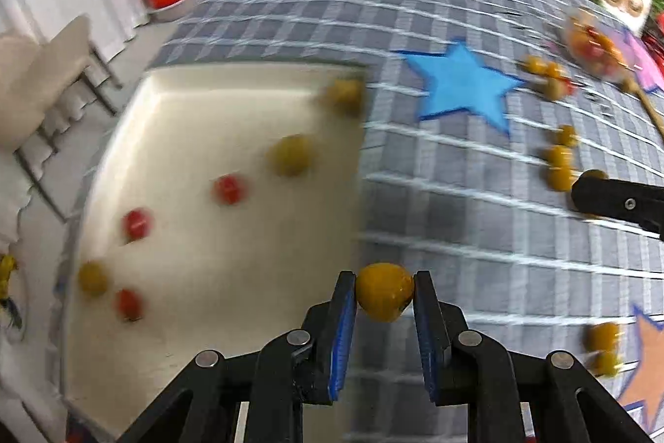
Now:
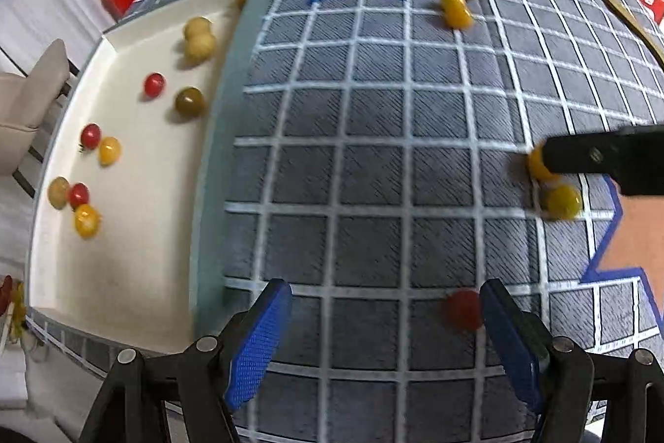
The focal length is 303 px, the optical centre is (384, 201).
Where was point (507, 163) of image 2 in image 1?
[581, 335]
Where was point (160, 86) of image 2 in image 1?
[244, 194]
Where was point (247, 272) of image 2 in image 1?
[371, 429]
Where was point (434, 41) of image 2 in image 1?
[543, 204]
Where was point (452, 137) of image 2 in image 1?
[548, 315]
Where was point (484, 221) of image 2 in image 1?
hidden
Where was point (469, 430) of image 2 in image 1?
out of view
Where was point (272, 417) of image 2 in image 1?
out of view
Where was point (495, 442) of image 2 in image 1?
out of view
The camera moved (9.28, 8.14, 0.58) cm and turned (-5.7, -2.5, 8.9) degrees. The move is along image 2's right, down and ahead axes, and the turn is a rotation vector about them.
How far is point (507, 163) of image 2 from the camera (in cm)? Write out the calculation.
Same point in image 1: (581, 335)
Lens distortion: too large to triangulate
Depth: about 17.1 cm
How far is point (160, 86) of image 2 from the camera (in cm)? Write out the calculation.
Same point in image 1: (244, 194)
Lens distortion: too large to triangulate
Depth: about 17.7 cm
